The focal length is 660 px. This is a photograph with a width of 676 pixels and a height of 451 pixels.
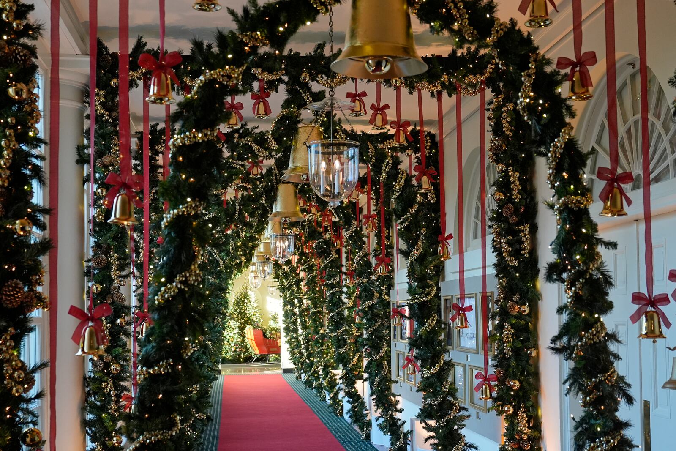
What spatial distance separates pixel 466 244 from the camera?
845 cm

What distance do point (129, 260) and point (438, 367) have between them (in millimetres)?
3111

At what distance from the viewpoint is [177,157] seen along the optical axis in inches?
121

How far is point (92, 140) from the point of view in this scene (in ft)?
11.9

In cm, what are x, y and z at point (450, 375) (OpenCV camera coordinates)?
(140, 187, 824)

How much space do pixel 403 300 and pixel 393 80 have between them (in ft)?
18.7

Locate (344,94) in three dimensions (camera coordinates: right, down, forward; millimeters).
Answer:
(72, -1531, 7746)

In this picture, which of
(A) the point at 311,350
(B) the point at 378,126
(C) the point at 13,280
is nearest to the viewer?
(C) the point at 13,280

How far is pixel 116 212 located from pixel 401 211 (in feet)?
13.5

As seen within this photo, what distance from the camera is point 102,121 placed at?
18.3 ft

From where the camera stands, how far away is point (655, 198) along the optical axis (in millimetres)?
4449

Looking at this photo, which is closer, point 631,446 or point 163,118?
point 631,446

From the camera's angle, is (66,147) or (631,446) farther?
(66,147)

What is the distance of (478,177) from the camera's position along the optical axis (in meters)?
8.21

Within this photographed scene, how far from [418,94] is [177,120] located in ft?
8.95

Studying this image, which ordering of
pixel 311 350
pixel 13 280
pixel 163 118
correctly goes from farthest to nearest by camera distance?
pixel 311 350
pixel 163 118
pixel 13 280

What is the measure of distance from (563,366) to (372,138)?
10.2ft

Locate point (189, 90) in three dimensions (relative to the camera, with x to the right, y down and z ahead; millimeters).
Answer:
(-1141, -1039, 5090)

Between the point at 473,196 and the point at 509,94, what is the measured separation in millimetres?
4726

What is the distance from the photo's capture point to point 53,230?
10.7 ft

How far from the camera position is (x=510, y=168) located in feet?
19.9

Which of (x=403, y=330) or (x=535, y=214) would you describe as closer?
(x=535, y=214)

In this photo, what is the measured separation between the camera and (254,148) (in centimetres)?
645
